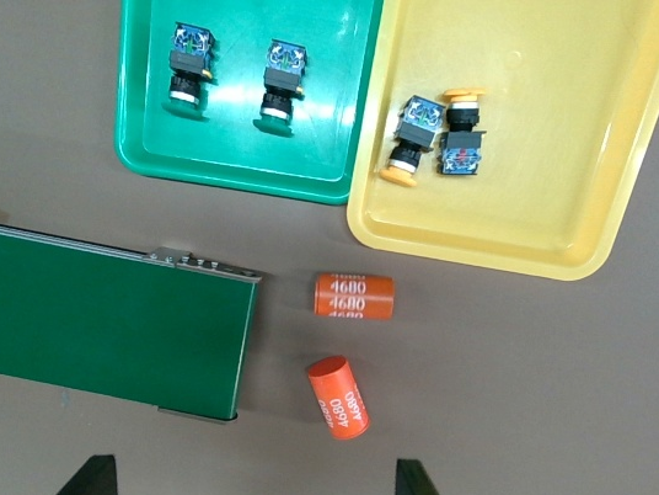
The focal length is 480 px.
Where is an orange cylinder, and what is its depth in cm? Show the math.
Location: (331, 376)
Edge pixels: (324, 360), (353, 436)
Span in pixels = √((353 - 324)² + (436 - 360)²) = 81 px
Actual span ≈ 8.8 cm
Depth = focal length × actual span / span in pixels = 480 × 8.8 / 81 = 52.1 cm
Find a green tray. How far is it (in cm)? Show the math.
Location: (219, 150)
Edge pixels: (118, 86), (363, 102)
Span in pixels = √((363 - 118)² + (102 - 86)²) = 246 px
Actual span ≈ 23.8 cm
Depth = focal length × actual span / span in pixels = 480 × 23.8 / 246 = 46.4 cm
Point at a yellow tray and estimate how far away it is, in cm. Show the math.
Location: (574, 73)
Edge pixels: (367, 97), (646, 144)
Span in pixels = √((646 - 367)² + (144 - 97)²) = 283 px
Actual span ≈ 26.4 cm
Depth = focal length × actual span / span in pixels = 480 × 26.4 / 283 = 44.8 cm
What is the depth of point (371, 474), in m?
0.583
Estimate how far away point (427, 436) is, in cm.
56.4
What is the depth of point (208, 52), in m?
0.444
